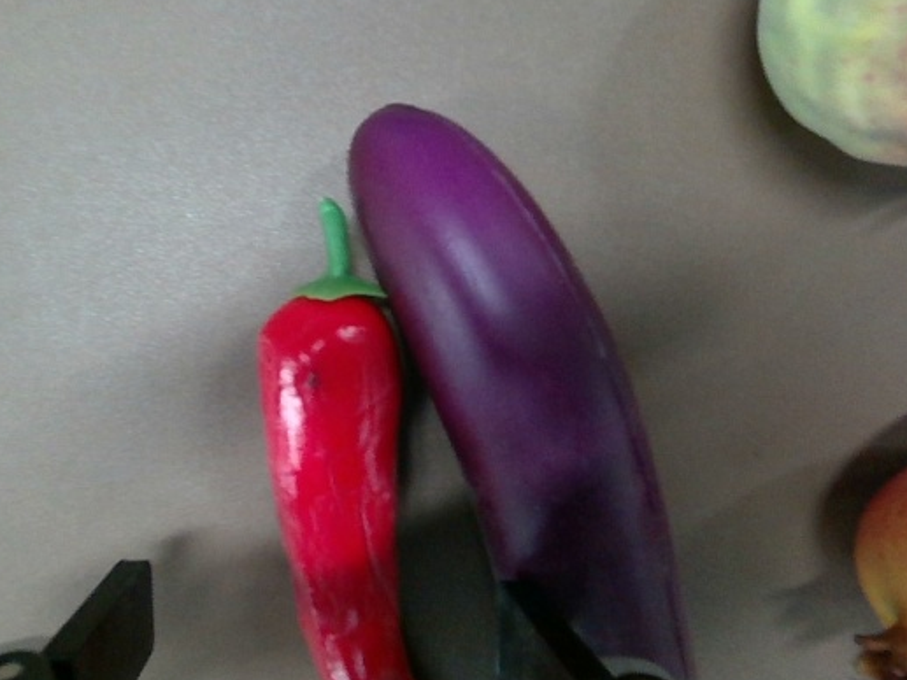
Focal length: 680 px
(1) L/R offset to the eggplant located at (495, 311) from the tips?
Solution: 3.3 centimetres right, approximately.
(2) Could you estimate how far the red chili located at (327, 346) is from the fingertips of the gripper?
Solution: That's about 6.5 centimetres.
